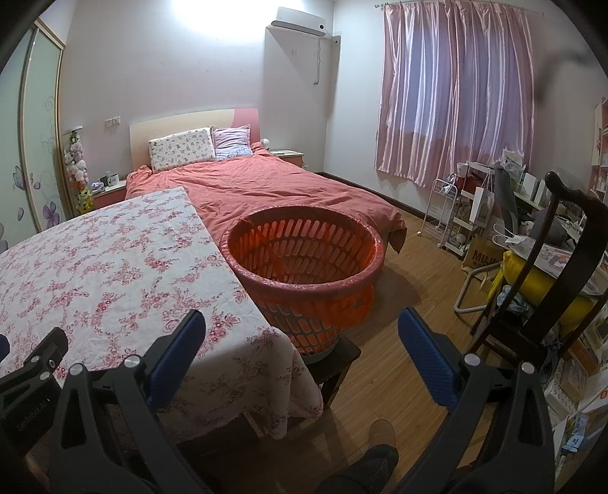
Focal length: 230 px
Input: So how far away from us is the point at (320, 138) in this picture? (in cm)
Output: 319.1
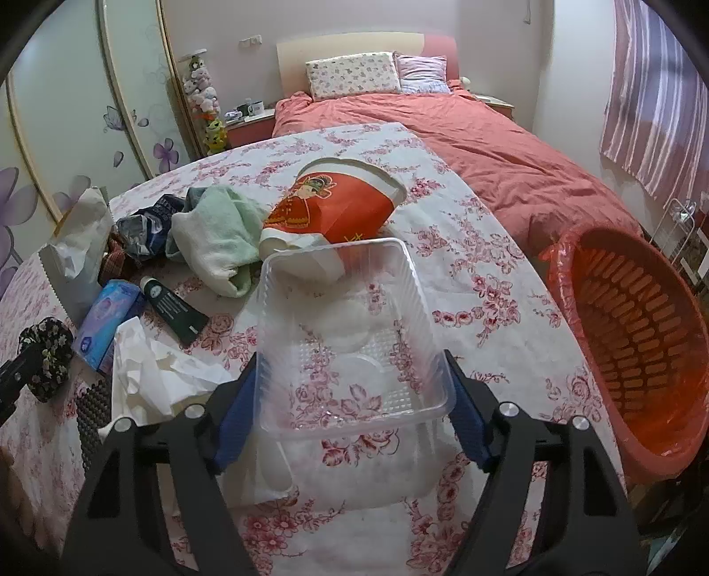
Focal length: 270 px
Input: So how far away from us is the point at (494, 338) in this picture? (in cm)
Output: 13.4
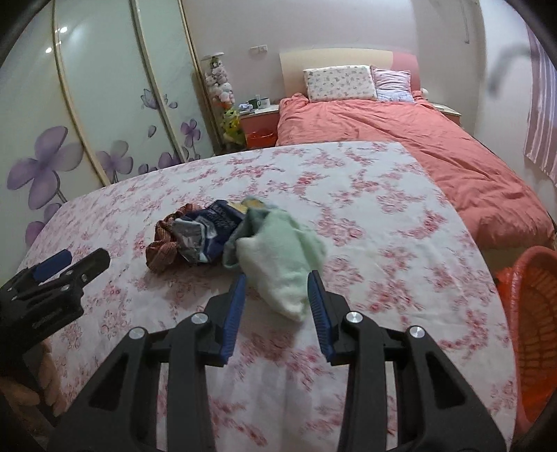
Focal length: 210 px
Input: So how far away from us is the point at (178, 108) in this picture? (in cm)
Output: 155.7
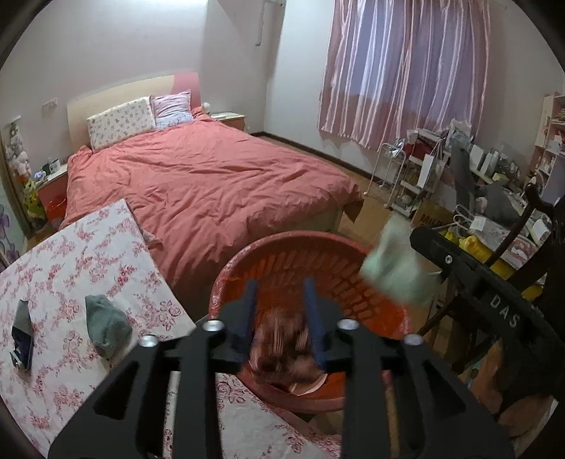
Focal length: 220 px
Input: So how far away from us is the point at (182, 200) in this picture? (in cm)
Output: 85.2
